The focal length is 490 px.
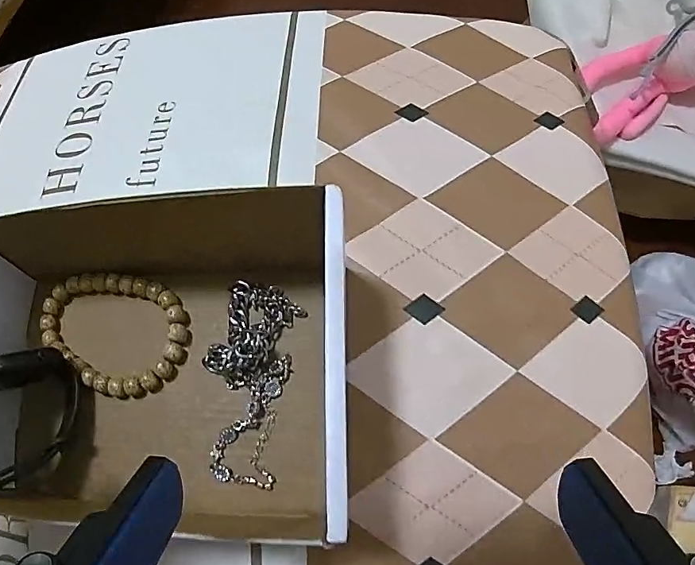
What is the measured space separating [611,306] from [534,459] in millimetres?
89

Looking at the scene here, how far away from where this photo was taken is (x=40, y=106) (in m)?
0.294

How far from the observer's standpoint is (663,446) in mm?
581

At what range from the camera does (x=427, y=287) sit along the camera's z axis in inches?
9.13

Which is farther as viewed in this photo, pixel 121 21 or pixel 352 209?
pixel 121 21

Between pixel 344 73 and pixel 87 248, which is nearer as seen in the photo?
pixel 87 248

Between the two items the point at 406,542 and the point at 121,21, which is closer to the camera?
the point at 406,542

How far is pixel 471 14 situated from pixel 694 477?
101.7 centimetres

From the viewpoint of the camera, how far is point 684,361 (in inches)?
18.73

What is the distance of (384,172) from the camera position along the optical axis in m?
0.257

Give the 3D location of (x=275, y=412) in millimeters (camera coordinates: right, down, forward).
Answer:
(-32, 57, 210)

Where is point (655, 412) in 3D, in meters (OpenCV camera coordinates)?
(0.442, 0.179, 0.585)

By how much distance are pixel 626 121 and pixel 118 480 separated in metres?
0.688

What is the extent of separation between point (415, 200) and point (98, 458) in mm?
204

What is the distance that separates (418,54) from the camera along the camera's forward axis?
0.963 ft

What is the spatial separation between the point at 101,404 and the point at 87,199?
12.3 cm

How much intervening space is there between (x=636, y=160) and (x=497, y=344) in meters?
0.508

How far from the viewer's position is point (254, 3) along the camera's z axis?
0.993m

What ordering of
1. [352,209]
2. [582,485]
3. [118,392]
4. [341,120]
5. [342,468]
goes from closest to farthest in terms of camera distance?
[582,485]
[342,468]
[118,392]
[352,209]
[341,120]

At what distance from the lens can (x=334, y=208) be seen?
0.548 feet

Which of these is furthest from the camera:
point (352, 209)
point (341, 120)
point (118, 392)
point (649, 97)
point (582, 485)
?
point (649, 97)

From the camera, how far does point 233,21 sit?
314 mm

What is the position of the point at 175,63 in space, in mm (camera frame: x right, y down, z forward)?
(-118, -151, 299)
